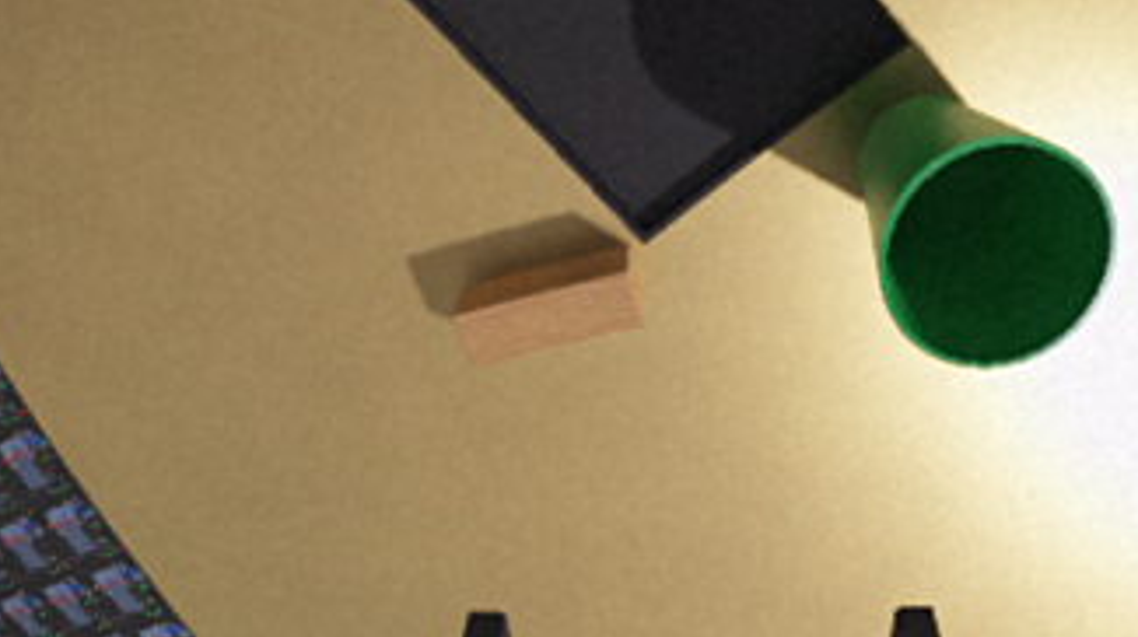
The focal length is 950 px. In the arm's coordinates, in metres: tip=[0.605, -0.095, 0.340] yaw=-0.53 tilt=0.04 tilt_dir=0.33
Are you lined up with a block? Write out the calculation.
Block: at (551, 306)
Going straight down, the gripper lands at: (679, 144)
Offset right in the picture: about -0.057 m
Offset up in the picture: about -0.063 m
Picture right, in the arm's axes = (cos(yaw), sin(yaw)) = (cos(-0.53), sin(-0.53)) = (0.863, -0.506)
Picture up, in the arm's axes = (-sin(yaw), cos(yaw)) = (0.506, 0.863)
Move = offset right * picture right + offset up * picture up = -0.057 * (0.863, -0.506) + (-0.063) * (0.506, 0.863) = (-0.081, -0.026) m
Target = tip + move = (0.605, -0.095) + (-0.081, -0.026) = (0.524, -0.121) m
Distance to move = sqrt((-0.081)^2 + (-0.026)^2) = 0.085 m
Lined up (within 0.02 m)? 0.085 >= 0.02, so no
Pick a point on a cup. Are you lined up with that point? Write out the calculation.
Cup: at (982, 232)
Going straight down, the gripper lands at: (679, 144)
Offset right in the picture: about 0.131 m
Offset up in the picture: about -0.033 m
Picture right, in the arm's axes = (cos(yaw), sin(yaw)) = (cos(-0.53), sin(-0.53)) = (0.863, -0.506)
Picture up, in the arm's axes = (-sin(yaw), cos(yaw)) = (0.506, 0.863)
Move = offset right * picture right + offset up * picture up = 0.131 * (0.863, -0.506) + (-0.033) * (0.506, 0.863) = (0.096, -0.095) m
Target = tip + move = (0.605, -0.095) + (0.096, -0.095) = (0.701, -0.190) m
Distance to move = sqrt(0.096^2 + (-0.095)^2) = 0.135 m
Lined up (within 0.02 m)? 0.135 >= 0.02, so no
